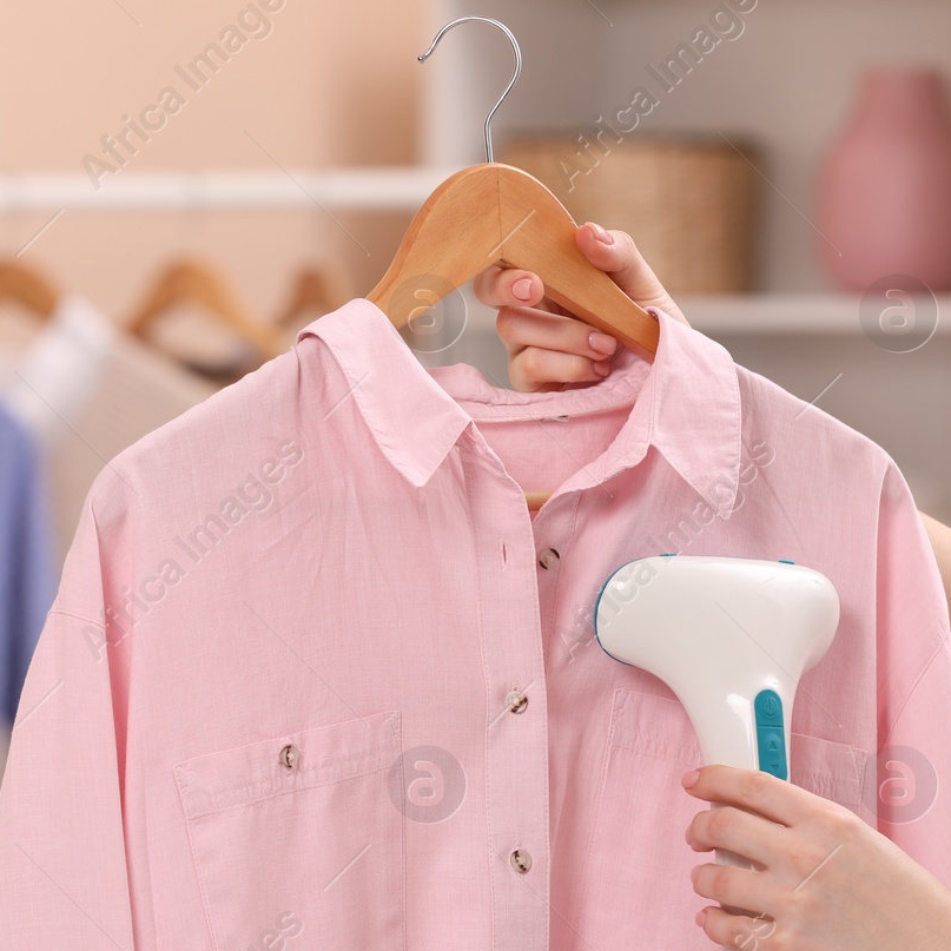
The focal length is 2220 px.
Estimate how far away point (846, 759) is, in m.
1.248
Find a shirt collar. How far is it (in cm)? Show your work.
Location: (654, 420)
Edge pixels: (304, 332), (741, 427)
Size in the image = √((741 − 304)² + (427 − 332)²) = 447 px
Actual size ≈ 24.9 cm
Distance from the camera = focal length × actual size ÷ size in the image = 2220 × 24.9 ÷ 447 = 123.7 cm
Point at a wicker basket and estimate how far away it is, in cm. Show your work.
Location: (659, 200)
Edge pixels: (515, 137), (754, 244)
Size in the image = √((754 − 515)² + (244 − 137)²) = 262 px
Actual size ≈ 26.5 cm
Distance from the camera = focal length × actual size ÷ size in the image = 2220 × 26.5 ÷ 262 = 224.5 cm
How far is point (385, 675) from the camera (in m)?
1.244
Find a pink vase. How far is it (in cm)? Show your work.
Location: (898, 187)
Edge pixels: (892, 273), (905, 68)
Size in the image = √((905 − 892)² + (273 − 68)²) = 205 px
Actual size ≈ 20.6 cm
Distance from the camera = focal length × actual size ÷ size in the image = 2220 × 20.6 ÷ 205 = 223.1 cm
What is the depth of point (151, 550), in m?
1.218
